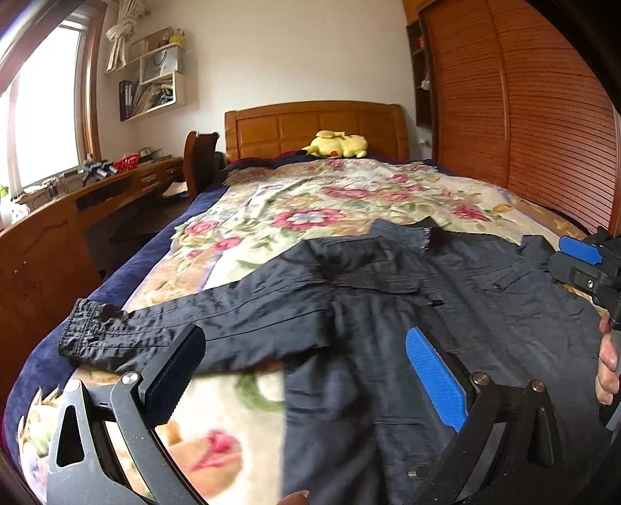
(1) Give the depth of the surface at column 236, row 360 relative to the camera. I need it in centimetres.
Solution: 23.1
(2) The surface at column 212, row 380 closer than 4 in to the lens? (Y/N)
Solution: N
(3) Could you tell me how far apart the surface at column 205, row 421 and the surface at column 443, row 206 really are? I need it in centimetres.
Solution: 81.9
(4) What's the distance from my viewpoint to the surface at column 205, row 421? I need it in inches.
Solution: 6.8
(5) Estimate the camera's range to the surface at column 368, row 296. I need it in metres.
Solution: 0.293
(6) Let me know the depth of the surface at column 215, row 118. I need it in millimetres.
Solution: 1536
